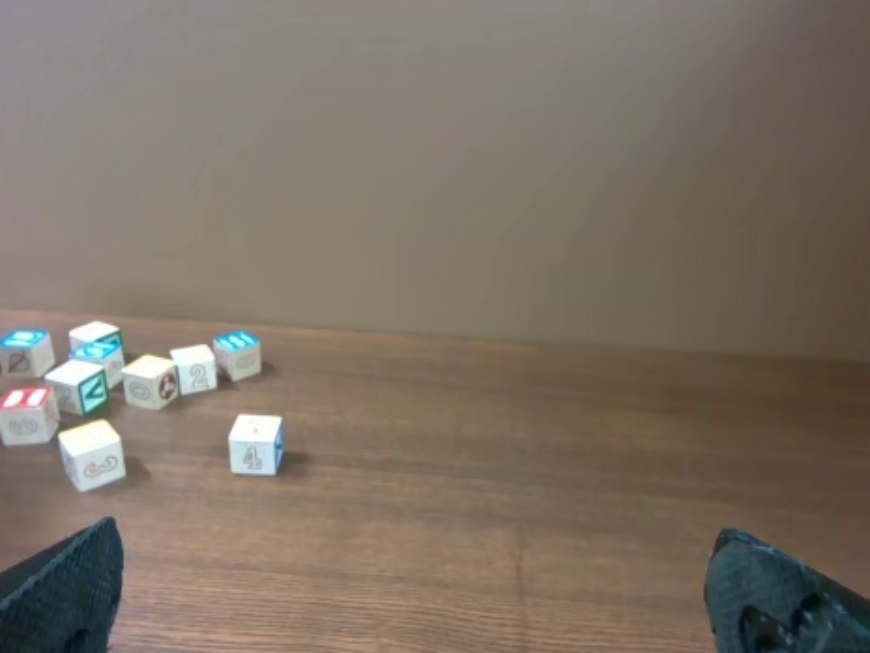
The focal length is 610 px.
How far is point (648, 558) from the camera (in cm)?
36.4
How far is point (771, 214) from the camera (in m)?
0.59
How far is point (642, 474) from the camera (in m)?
0.44
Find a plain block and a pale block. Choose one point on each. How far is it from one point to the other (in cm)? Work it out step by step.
Plain block: at (29, 410), depth ≈ 41.5 cm
Pale block: at (90, 442), depth ≈ 38.3 cm
Difference in the image plane ≈ 6.2 cm
Depth difference = 41.5 - 38.3 = 3.2 cm
Straight-line distance = √(difference in the image plane² + depth difference²) = √(6.2² + 3.2²) = 7.0 cm
